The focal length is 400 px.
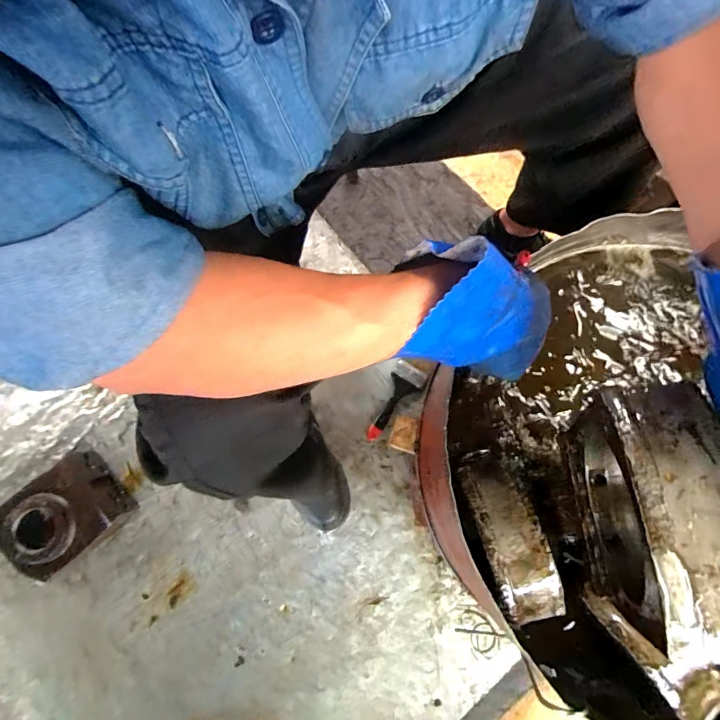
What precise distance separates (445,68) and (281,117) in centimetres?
11.8

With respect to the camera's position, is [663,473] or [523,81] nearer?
[663,473]

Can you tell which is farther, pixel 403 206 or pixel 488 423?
pixel 403 206

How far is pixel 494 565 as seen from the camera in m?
0.38

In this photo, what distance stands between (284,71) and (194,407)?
22.2 cm

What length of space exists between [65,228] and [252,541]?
0.75 m

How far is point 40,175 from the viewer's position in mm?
169

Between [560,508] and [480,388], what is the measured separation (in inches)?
6.22

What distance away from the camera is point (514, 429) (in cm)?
48.9

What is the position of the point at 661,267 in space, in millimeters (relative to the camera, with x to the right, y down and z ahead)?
(412, -126, 547)

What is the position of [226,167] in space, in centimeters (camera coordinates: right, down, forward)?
(-8.9, -12.8, 27.0)

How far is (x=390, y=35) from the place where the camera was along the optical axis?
0.25 metres

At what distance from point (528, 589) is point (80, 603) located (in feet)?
2.81

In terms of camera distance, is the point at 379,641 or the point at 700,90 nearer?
the point at 700,90

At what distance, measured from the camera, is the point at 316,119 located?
0.28 meters

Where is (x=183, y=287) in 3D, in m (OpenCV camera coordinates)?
(-0.094, -0.038, 0.214)

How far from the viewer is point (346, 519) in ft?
2.47

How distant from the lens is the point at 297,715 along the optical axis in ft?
2.37

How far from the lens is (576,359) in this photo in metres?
0.51

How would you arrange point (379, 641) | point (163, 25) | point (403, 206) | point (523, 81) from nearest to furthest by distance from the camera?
1. point (163, 25)
2. point (523, 81)
3. point (379, 641)
4. point (403, 206)

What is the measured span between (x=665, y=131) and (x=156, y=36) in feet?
1.01

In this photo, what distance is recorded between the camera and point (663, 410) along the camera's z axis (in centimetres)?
25.5

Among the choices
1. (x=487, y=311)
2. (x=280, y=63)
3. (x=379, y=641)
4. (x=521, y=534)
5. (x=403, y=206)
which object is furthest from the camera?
(x=403, y=206)
